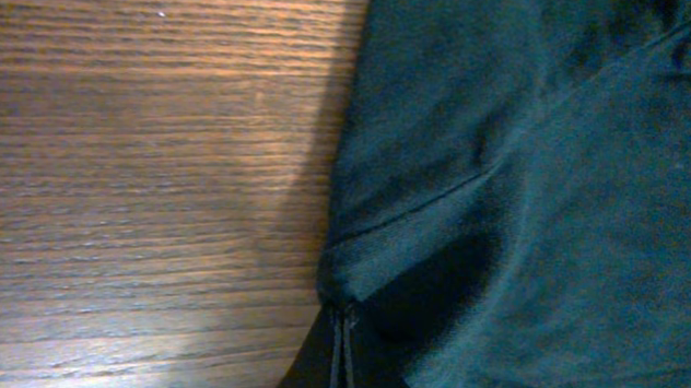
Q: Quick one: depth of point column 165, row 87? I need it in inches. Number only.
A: 3.6
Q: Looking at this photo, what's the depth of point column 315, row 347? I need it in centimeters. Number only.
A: 6.8
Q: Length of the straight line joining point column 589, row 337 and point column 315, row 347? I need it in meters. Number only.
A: 0.114
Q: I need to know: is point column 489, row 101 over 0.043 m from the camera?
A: yep
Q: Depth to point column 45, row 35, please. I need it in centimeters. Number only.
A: 8.5
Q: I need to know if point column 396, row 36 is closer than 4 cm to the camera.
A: nope
